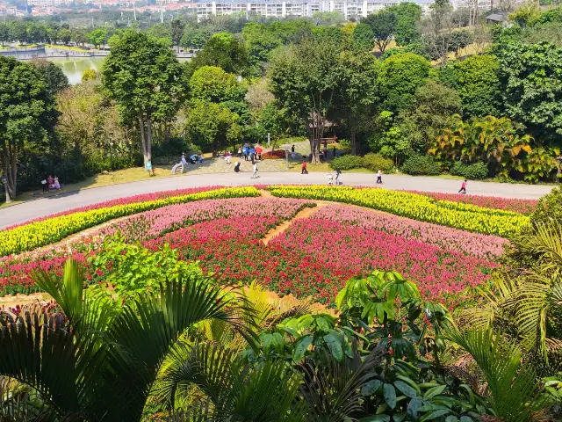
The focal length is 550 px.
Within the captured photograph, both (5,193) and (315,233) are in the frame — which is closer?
(315,233)

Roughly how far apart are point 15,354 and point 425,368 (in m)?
2.77

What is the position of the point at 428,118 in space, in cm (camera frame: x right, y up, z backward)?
(831, 521, -3073)

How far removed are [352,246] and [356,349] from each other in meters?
12.3

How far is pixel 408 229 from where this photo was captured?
17.6 m

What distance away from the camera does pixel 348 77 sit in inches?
1152

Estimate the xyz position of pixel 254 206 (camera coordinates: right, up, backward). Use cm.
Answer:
(-98, 18, -1995)

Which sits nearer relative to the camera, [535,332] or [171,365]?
[171,365]

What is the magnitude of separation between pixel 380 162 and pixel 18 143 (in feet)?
59.8

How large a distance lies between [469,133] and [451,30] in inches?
1737

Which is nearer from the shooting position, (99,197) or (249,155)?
(99,197)

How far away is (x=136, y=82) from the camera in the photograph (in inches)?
1094

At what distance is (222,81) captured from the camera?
38.9 metres

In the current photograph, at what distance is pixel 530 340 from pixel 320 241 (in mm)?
11340

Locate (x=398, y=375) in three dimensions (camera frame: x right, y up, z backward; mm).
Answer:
(759, -1066, -3541)

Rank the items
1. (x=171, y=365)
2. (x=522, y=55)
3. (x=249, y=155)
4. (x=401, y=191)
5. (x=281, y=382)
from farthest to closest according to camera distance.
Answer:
1. (x=249, y=155)
2. (x=522, y=55)
3. (x=401, y=191)
4. (x=171, y=365)
5. (x=281, y=382)

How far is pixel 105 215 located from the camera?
1956 cm

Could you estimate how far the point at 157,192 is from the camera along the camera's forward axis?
82.2ft

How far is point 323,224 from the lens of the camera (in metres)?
17.8

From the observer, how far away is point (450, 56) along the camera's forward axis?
234ft

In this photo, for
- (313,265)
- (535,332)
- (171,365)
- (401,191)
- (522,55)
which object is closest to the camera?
(171,365)

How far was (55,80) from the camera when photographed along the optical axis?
50719 mm

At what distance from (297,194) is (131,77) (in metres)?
11.4
